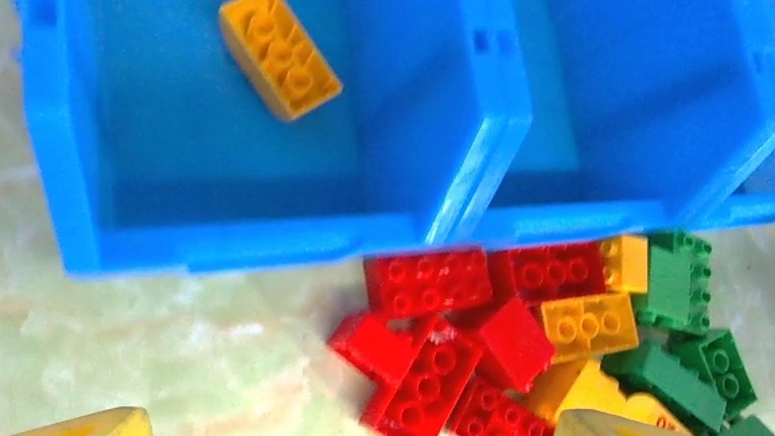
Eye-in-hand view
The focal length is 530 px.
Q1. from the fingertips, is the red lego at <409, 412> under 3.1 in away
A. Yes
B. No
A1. B. No

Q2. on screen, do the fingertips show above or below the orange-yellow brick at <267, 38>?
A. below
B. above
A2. A. below

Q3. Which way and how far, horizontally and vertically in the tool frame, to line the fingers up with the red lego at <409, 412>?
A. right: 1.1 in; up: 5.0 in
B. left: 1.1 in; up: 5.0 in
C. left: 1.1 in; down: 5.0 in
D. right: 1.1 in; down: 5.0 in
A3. D. right: 1.1 in; down: 5.0 in

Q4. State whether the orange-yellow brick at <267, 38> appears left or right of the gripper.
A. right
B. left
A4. B. left

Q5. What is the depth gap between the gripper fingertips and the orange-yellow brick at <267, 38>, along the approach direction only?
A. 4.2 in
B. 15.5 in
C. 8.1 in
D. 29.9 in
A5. C. 8.1 in

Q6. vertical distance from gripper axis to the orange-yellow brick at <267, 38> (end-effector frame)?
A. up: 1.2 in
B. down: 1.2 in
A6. A. up: 1.2 in

